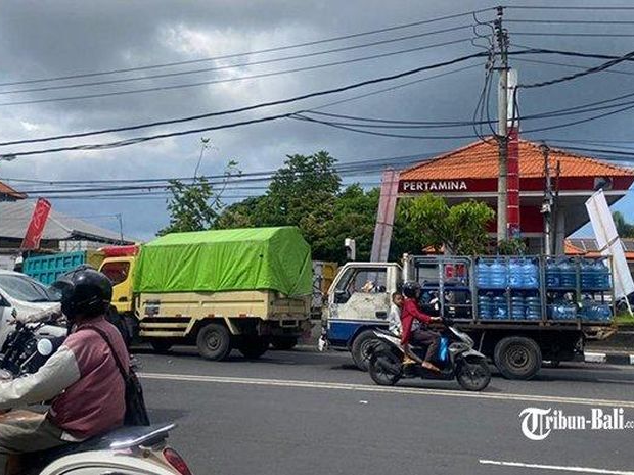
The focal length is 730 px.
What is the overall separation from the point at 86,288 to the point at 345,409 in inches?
232

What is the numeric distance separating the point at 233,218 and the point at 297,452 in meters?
22.9

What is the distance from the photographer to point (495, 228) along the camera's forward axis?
85.8ft

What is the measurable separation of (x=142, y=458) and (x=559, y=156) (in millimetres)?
26044

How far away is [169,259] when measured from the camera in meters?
15.4

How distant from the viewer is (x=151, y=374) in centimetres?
1212

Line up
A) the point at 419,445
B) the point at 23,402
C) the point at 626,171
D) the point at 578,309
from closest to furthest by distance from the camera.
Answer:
the point at 23,402 → the point at 419,445 → the point at 578,309 → the point at 626,171

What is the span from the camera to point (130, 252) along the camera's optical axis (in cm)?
1631

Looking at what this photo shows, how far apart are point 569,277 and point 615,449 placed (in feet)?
19.1

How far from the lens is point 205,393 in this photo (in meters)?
10.1

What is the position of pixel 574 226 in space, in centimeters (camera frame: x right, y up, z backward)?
(1147, 50, -3250)

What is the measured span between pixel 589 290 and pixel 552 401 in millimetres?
3376

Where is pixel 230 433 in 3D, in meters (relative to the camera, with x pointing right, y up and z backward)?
(-0.90, -2.04, -7.61)

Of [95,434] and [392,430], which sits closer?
[95,434]

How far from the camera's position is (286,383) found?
11109mm

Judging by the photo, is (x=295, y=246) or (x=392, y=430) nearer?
(x=392, y=430)

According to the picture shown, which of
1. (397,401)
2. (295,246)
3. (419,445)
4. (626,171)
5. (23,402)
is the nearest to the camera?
(23,402)

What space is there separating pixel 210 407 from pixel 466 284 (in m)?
5.73

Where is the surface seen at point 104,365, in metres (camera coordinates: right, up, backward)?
(-1.01, -0.61, -3.49)

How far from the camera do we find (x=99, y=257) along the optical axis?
1732cm

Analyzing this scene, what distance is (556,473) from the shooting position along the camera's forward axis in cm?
613

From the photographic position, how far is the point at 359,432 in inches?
301

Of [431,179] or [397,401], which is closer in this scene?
[397,401]
